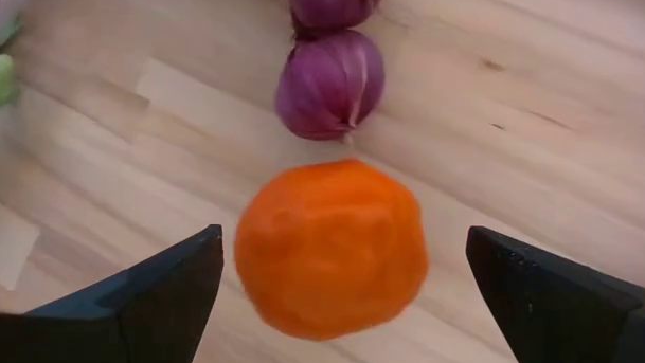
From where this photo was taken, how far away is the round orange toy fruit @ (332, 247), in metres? It's 0.110m away.
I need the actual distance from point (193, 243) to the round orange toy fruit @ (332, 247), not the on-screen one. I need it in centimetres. Around 4.2cm, point to point.
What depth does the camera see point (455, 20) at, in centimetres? It's 17.2cm away.
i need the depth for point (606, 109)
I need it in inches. Point (606, 109) sits about 6.4in away.
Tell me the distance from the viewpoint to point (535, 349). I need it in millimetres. Its depth is about 80mm.
